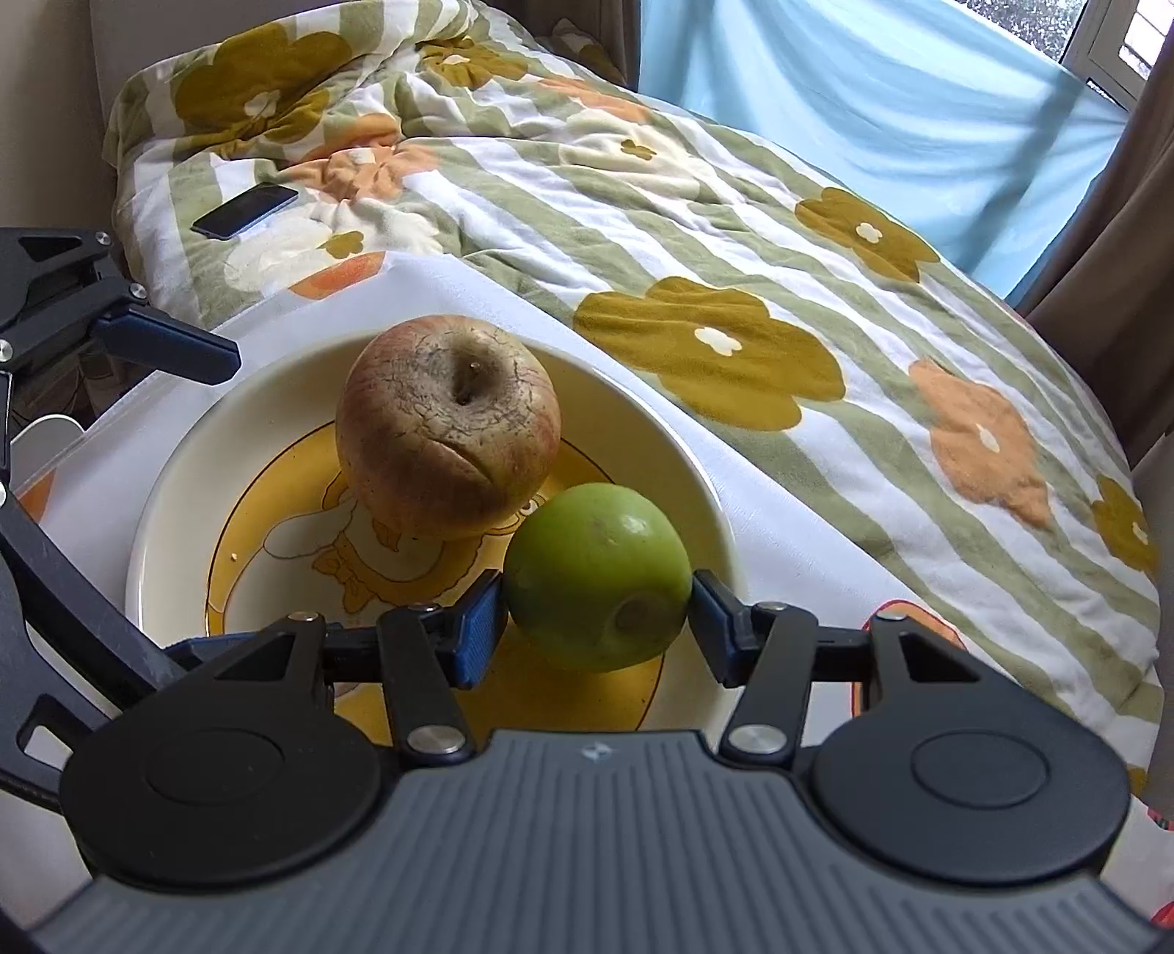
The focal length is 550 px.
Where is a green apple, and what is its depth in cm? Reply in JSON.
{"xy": [599, 577], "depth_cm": 11.7}
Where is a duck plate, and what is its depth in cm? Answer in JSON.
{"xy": [175, 468], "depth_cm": 14.7}
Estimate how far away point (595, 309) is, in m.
0.585
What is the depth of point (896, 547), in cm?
47.1
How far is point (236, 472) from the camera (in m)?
0.171
